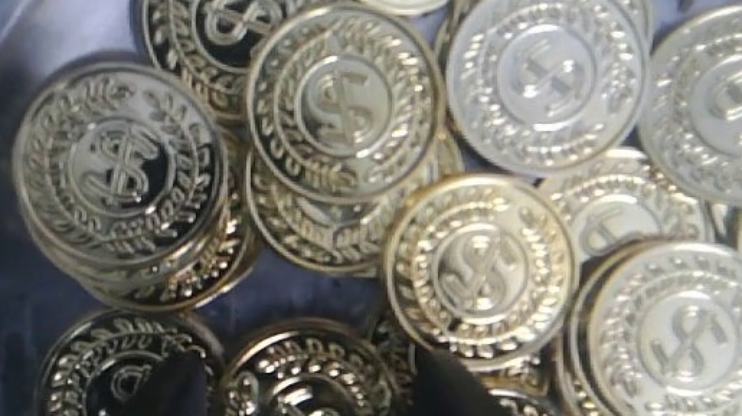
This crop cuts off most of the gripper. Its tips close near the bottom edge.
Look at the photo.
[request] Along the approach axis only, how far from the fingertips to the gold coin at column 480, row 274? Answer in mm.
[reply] 11 millimetres
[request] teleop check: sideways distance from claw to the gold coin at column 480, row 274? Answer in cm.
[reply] Right: 2.9 centimetres
